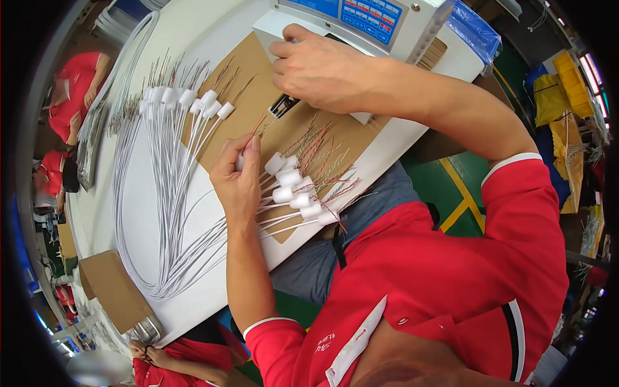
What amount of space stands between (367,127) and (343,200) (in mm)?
136

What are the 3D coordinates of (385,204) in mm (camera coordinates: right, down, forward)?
(167, 37, 458)

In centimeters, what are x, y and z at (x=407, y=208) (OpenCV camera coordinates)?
(22.2, 4.6, 44.5)

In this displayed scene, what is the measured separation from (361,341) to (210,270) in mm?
343

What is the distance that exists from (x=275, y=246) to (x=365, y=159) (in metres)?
0.225

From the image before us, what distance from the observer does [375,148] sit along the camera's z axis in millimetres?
333

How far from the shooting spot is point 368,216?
47.7cm

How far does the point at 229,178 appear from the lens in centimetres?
24.2

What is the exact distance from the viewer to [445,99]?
14.7cm

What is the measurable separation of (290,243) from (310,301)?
27.9 centimetres

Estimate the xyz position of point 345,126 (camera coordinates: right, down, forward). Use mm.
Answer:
(52, -110, 333)

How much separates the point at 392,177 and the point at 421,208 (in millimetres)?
121

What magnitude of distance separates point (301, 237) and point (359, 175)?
0.488ft

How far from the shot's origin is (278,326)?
29.2cm

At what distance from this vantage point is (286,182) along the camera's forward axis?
11.44 inches

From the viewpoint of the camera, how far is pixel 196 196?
0.367 metres

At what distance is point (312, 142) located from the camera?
0.334 metres

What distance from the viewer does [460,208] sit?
987mm
